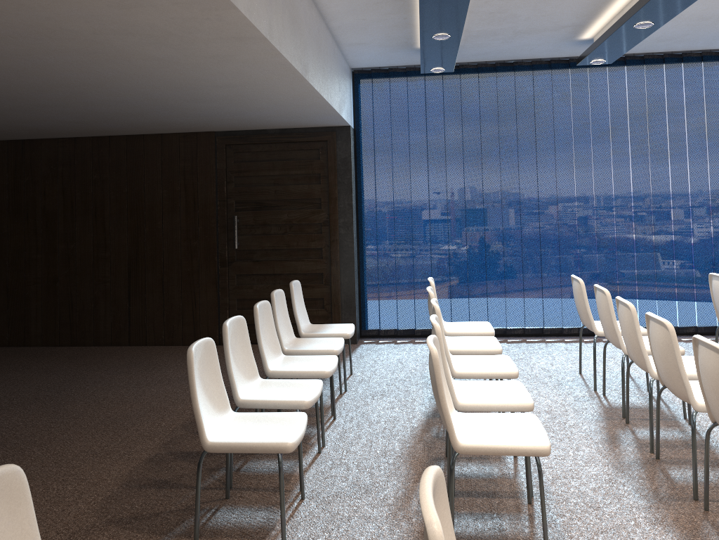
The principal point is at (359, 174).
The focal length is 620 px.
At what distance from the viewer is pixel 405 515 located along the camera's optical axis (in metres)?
3.09

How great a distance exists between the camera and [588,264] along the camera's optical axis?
6.88 m

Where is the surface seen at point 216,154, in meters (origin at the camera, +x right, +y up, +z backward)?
(-1.66, 0.24, -7.16)

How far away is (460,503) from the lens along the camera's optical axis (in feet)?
10.5

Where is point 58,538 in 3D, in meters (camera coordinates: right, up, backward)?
(-1.45, -1.76, -2.97)

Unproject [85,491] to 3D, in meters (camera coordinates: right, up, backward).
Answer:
(-1.54, -1.78, -3.46)

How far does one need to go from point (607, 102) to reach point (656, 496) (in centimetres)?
467

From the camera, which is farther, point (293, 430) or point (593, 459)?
point (593, 459)

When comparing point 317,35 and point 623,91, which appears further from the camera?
point 623,91

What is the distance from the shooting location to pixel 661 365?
3427 mm

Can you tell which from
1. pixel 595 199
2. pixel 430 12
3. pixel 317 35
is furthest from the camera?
pixel 595 199

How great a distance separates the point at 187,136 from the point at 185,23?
4387 millimetres

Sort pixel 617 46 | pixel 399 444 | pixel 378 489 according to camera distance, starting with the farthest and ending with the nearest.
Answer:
pixel 617 46 > pixel 399 444 > pixel 378 489

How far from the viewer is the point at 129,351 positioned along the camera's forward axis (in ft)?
22.5

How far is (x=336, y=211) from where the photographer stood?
696 centimetres

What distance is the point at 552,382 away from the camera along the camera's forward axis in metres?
5.24

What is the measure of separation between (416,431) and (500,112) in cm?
394

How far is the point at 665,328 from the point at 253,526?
2.39 meters

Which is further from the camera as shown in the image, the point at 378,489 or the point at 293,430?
the point at 378,489

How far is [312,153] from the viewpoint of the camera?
23.2 feet

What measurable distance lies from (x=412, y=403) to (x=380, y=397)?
297 millimetres

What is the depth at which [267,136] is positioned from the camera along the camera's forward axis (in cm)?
708

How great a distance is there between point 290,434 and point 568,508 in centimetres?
147
